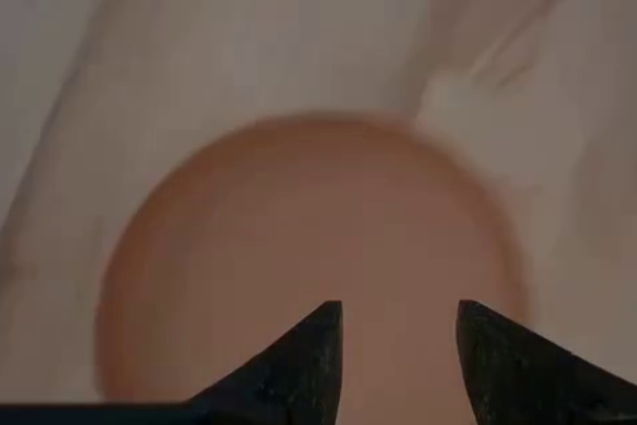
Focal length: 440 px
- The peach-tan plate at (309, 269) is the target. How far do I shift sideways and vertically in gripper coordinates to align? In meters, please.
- 0.037 metres to the left and 0.026 metres down
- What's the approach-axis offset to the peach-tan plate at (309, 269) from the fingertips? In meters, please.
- 0.094 metres
